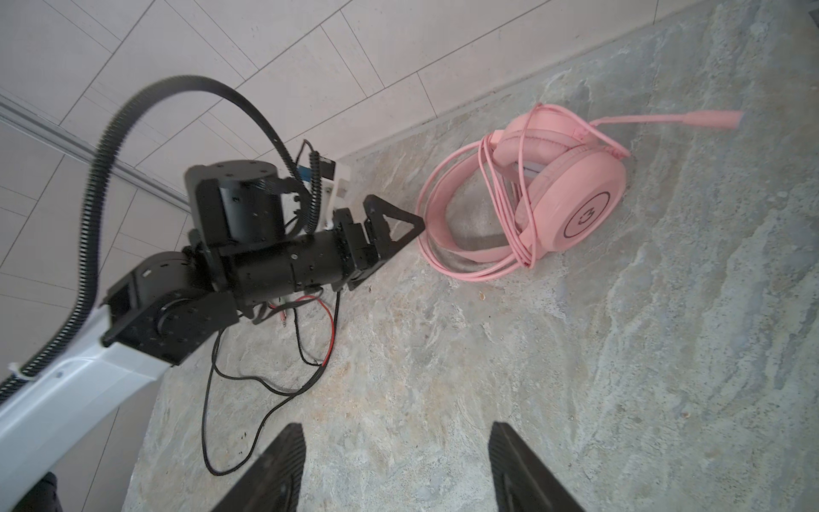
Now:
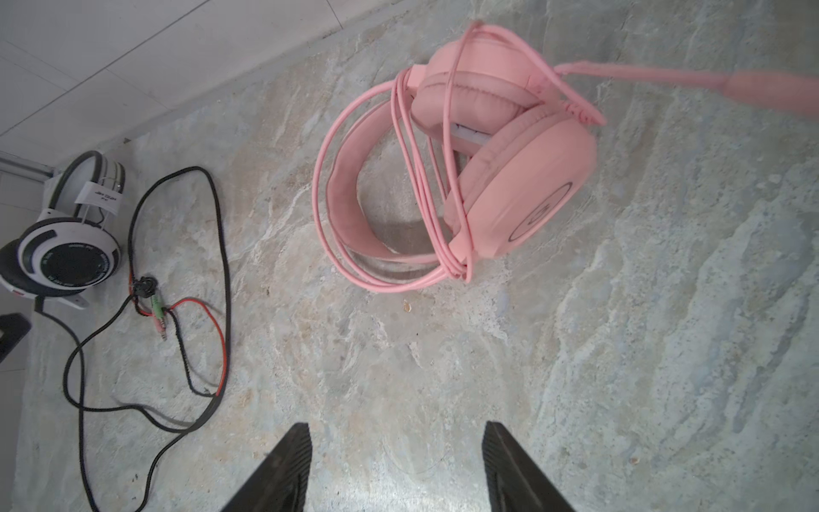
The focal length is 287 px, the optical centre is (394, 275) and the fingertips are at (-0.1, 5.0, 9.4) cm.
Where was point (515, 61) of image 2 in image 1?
[565, 122]
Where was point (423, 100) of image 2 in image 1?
[501, 148]
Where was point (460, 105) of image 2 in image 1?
[528, 148]
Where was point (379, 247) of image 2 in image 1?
[461, 252]
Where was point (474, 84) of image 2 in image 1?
[538, 135]
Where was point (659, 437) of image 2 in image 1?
[706, 394]
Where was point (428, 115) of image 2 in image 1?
[506, 157]
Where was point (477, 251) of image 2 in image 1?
[539, 239]
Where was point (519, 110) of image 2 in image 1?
[568, 148]
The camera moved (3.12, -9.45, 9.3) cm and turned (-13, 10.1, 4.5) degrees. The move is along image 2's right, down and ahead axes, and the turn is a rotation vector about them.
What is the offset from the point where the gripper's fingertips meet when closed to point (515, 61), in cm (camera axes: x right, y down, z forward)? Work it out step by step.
In image 1: (565, 122)
Lens distortion: small, but non-square pixels can throw off triangulation
Estimated depth ~ 17.0 cm
Right of the camera ~ 7.2 cm
Down from the camera ~ -11.8 cm
Offset = (right, down, depth) - fingertips = (7.2, -11.8, 17.0) - (-0.1, 5.0, 9.4) = (7.3, -16.8, 7.6) cm
Between the fingers? no
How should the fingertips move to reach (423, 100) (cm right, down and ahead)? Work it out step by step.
In image 1: (501, 148)
Lens distortion: small, but non-square pixels can throw off triangulation
Estimated depth ~ 20.5 cm
Right of the camera ~ 2.0 cm
Down from the camera ~ -11.7 cm
Offset = (right, down, depth) - fingertips = (2.0, -11.7, 20.5) - (-0.1, 5.0, 9.4) = (2.1, -16.7, 11.1) cm
Between the fingers? no
